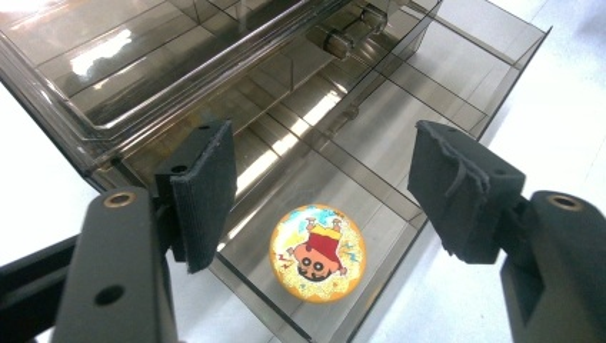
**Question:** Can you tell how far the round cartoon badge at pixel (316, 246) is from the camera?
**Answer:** about 14 cm

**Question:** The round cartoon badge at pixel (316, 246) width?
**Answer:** about 4 cm

